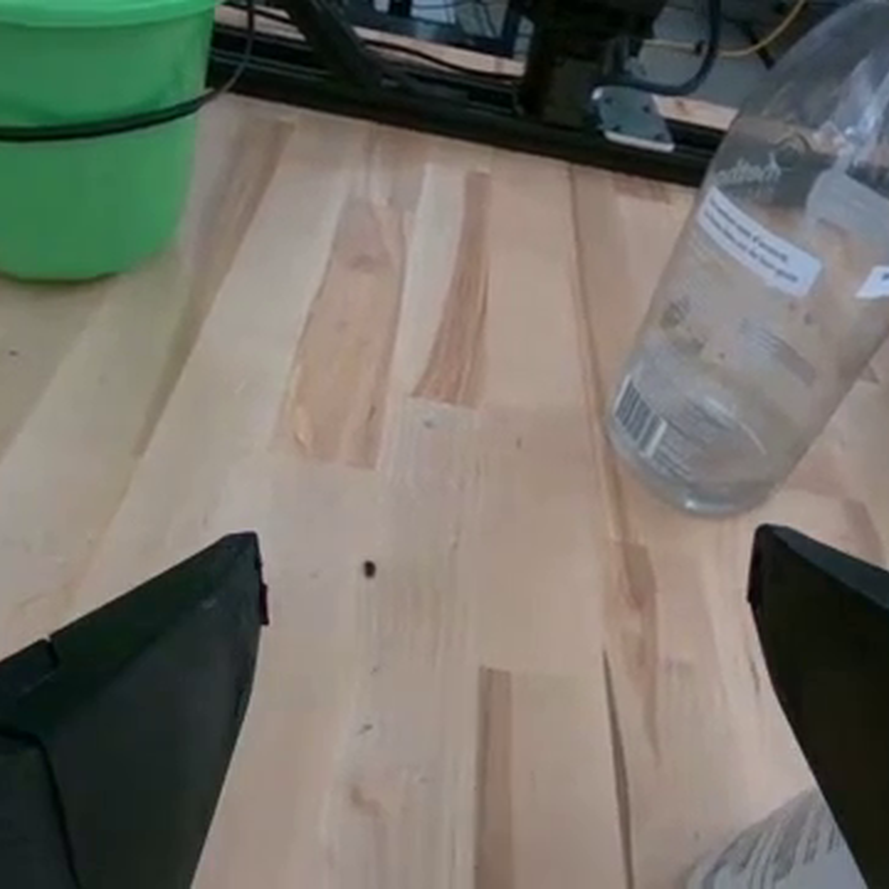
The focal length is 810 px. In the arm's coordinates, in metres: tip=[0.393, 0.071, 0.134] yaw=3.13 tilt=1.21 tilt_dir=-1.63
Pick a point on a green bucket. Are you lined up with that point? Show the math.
Green bucket: at (53, 211)
Where the gripper would land if lowered vertically: below the picture
Error right in the picture ≈ -0.163 m
Error up in the picture ≈ 0.236 m
Picture right, in the arm's axes = (cos(yaw), sin(yaw)) = (cos(3.13), sin(3.13)) = (-1.000, 0.012)
Picture up, in the arm's axes = (-sin(yaw), cos(yaw)) = (-0.012, -1.000)
Move = error right × picture right + error up × picture up = -0.163 × (-1.000, 0.012) + 0.236 × (-0.012, -1.000) = (0.160, -0.238) m
Goal = tip + move = (0.393, 0.071) + (0.160, -0.238) = (0.553, -0.167) m
Length of the move = √(0.160² + (-0.238)²) = 0.287 m
Lined up (within 0.02 m)? 0.287 ≥ 0.02, so no
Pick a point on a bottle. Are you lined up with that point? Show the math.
Bottle: at (843, 176)
Where the gripper would land if lowered vertically: below the picture
Error right in the picture ≈ 0.108 m
Error up in the picture ≈ 0.163 m
Picture right, in the arm's axes = (cos(yaw), sin(yaw)) = (cos(3.13), sin(3.13)) = (-1.000, 0.012)
Picture up, in the arm's axes = (-sin(yaw), cos(yaw)) = (-0.012, -1.000)
Move = error right × picture right + error up × picture up = 0.108 × (-1.000, 0.012) + 0.163 × (-0.012, -1.000) = (-0.110, -0.162) m
Goal = tip + move = (0.393, 0.071) + (-0.110, -0.162) = (0.283, -0.091) m
Length of the move = √((-0.110)² + (-0.162)²) = 0.196 m
Lined up (within 0.02 m)? 0.196 ≥ 0.02, so no
